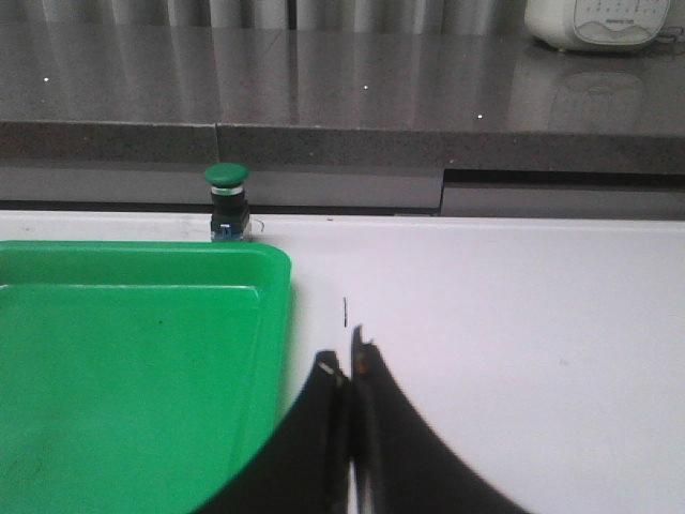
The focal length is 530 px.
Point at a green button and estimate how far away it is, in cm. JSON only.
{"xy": [225, 174], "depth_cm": 44.8}
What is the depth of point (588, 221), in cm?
55.4
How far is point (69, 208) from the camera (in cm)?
55.2
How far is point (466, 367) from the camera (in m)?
0.355
